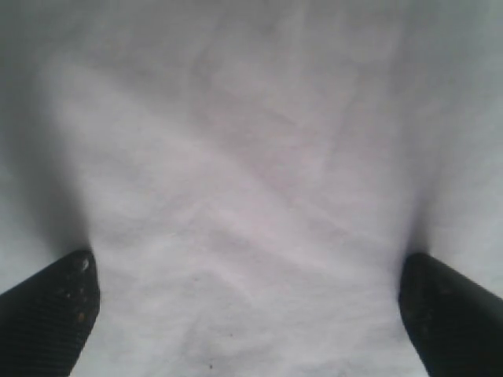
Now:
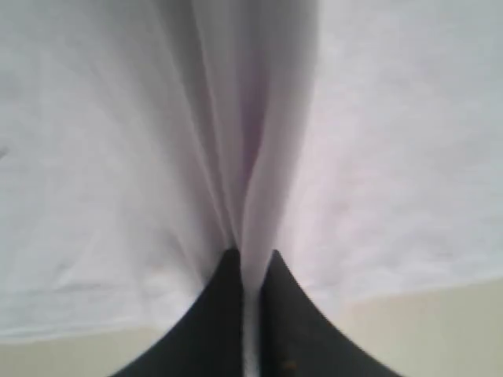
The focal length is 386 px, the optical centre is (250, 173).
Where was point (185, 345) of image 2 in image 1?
on the gripper
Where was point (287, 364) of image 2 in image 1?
on the gripper
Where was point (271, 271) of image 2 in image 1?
on the gripper
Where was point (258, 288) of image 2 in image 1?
on the gripper
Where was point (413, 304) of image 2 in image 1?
out of view
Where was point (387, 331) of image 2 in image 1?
out of view
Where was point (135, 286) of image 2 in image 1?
out of view
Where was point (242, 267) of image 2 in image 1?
on the gripper
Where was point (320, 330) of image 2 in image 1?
on the gripper
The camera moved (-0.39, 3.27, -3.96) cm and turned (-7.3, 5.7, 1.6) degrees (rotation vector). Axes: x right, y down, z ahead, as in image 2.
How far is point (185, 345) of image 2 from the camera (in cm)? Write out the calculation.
In image 1: it moves with the camera, so can't triangulate
Estimated depth ≈ 6.9 cm
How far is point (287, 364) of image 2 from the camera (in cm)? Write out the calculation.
In image 1: it moves with the camera, so can't triangulate
Estimated depth ≈ 6.3 cm
